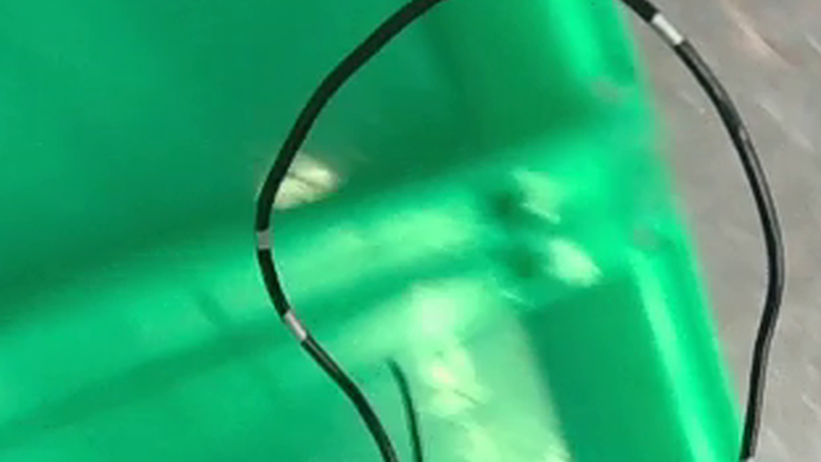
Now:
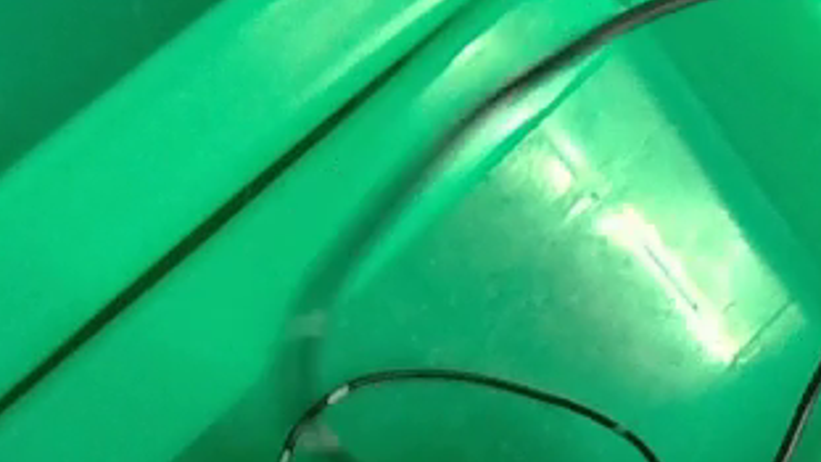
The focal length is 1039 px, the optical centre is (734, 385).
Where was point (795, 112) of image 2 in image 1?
[621, 381]
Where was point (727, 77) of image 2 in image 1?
[583, 345]
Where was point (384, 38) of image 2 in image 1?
[382, 270]
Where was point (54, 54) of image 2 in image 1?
[135, 193]
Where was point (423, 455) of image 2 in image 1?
out of view
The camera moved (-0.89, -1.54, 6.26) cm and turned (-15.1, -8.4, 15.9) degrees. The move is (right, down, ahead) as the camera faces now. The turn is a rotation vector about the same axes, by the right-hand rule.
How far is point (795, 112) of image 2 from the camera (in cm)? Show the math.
Same point in image 1: (621, 381)
Lens distortion: small
With the camera's turn undone = (621, 381) rotated by (15.1, 8.4, -15.9) degrees = (736, 115)
Disparity in x = 736 − 795 = -59 px
Pixels from centre = 736 − 734 = 2 px
Depth = (focal length × move right − pixels from centre × move ahead) / disparity = (1039 × (-0.89) − 2 × 6.26) / (-59) = (-924.71 − 12.52) / (-59) = -937.23 / (-59) = 15.9 cm
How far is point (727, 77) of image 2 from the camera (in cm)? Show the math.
Same point in image 1: (583, 345)
Lens distortion: small
With the camera's turn undone = (583, 345) rotated by (15.1, 8.4, -15.9) degrees = (688, 90)
Disparity in x = 688 − 727 = -39 px
Pixels from centre = 688 − 734 = -46 px
Depth = (focal length × move right − pixels from centre × move ahead) / disparity = (1039 × (-0.89) − (-46) × 6.26) / (-39) = (-924.71 − (-287.96)) / (-39) = -636.75 / (-39) = 16.3 cm
